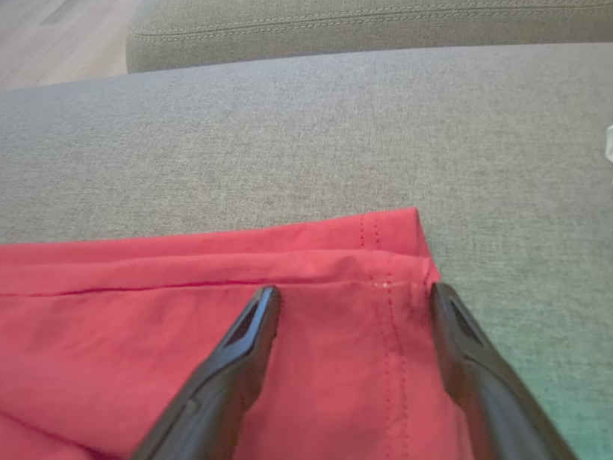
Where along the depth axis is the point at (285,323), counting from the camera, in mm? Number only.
112
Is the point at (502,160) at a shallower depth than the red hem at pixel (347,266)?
no
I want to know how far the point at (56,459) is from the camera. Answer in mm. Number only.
98
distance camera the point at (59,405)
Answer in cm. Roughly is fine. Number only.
10
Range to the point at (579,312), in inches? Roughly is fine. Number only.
4
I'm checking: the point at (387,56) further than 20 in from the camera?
no
